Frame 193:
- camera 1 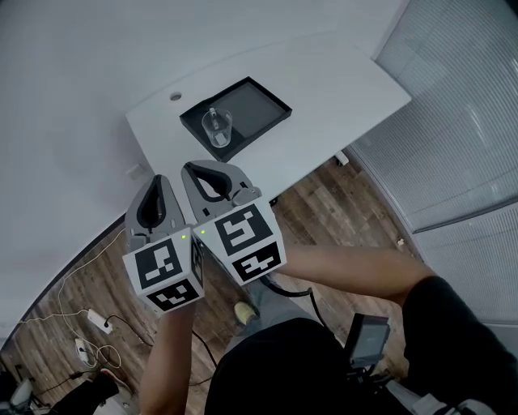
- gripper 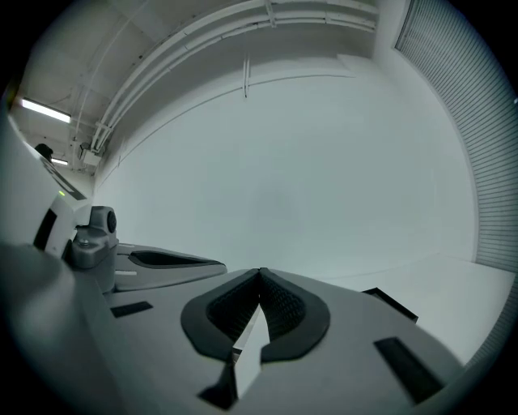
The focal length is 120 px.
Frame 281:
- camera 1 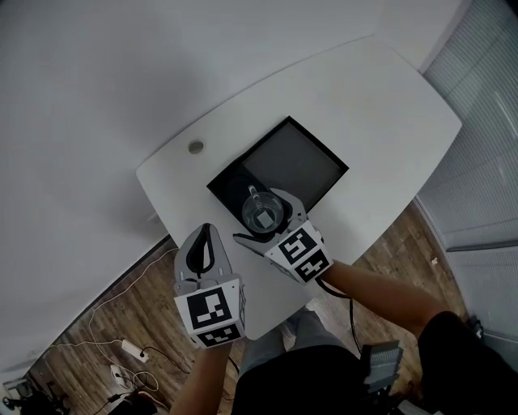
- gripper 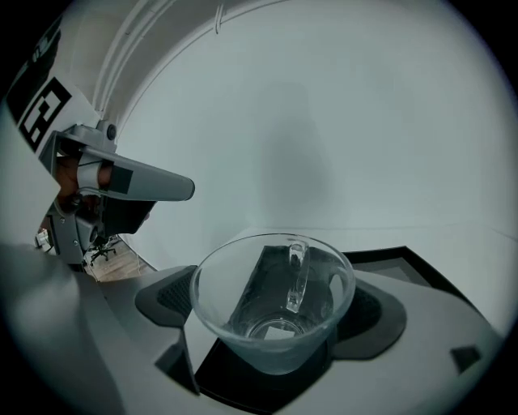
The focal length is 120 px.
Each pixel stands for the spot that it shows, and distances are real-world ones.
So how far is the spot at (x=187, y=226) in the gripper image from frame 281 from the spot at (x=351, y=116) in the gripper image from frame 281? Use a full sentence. The spot at (x=187, y=226) in the gripper image from frame 281 and the spot at (x=351, y=116) in the gripper image from frame 281 are 91.7 centimeters apart.
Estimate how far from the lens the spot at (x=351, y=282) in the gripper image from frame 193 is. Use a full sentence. Looking through the camera, the spot at (x=351, y=282) in the gripper image from frame 193 is about 47.8 centimeters away.
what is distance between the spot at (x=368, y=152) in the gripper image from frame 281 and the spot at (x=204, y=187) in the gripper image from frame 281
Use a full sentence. Going straight from the spot at (x=368, y=152) in the gripper image from frame 281 to the spot at (x=204, y=187) in the gripper image from frame 281 covers 66.2 centimeters.
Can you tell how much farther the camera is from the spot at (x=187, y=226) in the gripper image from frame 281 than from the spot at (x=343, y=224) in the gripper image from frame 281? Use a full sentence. The distance from the camera to the spot at (x=187, y=226) in the gripper image from frame 281 exceeds that to the spot at (x=343, y=224) in the gripper image from frame 281 by 31.3 centimeters.
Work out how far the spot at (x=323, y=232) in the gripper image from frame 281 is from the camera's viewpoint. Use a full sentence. The spot at (x=323, y=232) in the gripper image from frame 281 has a depth from the camera of 36.8 centimeters.
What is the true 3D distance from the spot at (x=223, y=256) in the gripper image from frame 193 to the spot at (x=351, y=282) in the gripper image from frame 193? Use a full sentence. The 3D distance between the spot at (x=223, y=256) in the gripper image from frame 193 and the spot at (x=351, y=282) in the gripper image from frame 193 comes to 70.9 centimeters.
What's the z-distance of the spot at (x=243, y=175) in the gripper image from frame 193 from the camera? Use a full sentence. The estimated depth of the spot at (x=243, y=175) in the gripper image from frame 193 from the camera is 66.5 centimeters.
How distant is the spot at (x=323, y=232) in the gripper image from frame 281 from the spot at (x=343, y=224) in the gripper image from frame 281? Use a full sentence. The distance from the spot at (x=343, y=224) in the gripper image from frame 281 to the spot at (x=323, y=232) in the gripper image from frame 281 is 7.7 centimeters.
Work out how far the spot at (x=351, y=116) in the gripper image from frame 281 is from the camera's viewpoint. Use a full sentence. The spot at (x=351, y=116) in the gripper image from frame 281 has a depth from the camera of 27.5 centimeters.
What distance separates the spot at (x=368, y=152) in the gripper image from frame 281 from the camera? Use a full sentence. The spot at (x=368, y=152) in the gripper image from frame 281 appears at a camera distance of 28.3 centimeters.
